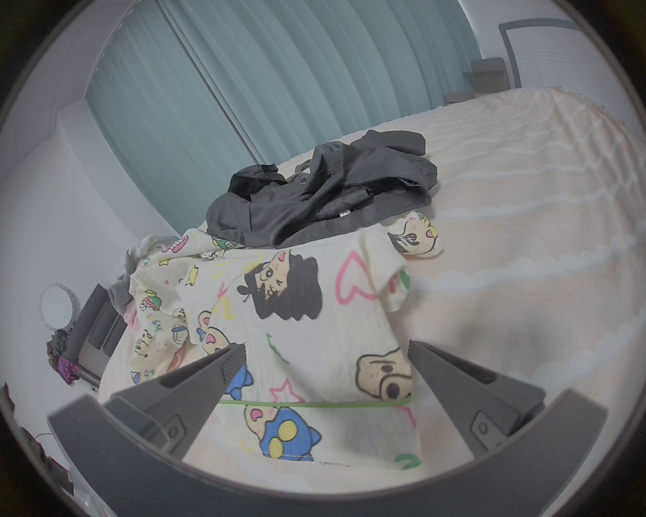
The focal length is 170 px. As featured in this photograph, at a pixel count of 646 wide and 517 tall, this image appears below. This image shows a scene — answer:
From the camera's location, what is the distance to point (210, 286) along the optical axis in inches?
4.96

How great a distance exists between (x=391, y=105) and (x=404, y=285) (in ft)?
4.116

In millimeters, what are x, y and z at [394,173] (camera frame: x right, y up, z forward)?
(72, 85, 157)

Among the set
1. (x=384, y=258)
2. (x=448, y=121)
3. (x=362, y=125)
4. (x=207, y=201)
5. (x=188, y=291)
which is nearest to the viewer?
(x=384, y=258)

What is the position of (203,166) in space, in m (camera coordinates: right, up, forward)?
(-1.024, 0.789, 1.203)

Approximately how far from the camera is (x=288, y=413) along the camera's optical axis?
0.283 feet

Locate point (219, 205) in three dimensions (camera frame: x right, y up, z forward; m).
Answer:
(-0.182, 0.093, 0.273)

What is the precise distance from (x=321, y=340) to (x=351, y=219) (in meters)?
0.114

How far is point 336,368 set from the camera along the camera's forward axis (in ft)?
0.242

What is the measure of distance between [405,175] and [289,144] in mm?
1203

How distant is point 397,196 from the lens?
15.0cm

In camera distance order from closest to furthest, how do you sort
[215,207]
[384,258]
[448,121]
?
[384,258] < [215,207] < [448,121]

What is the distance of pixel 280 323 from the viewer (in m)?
0.093

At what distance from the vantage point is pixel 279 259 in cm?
11.0

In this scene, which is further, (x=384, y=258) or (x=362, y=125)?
(x=362, y=125)

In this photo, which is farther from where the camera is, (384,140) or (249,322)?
(384,140)

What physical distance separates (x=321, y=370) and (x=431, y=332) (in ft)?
0.238

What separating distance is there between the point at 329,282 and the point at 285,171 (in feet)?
2.360

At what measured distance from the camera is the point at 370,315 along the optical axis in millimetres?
68

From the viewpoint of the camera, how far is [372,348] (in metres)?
0.067

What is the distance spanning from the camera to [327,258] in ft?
0.286

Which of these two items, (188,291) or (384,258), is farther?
(188,291)

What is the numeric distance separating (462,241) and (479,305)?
0.061 m
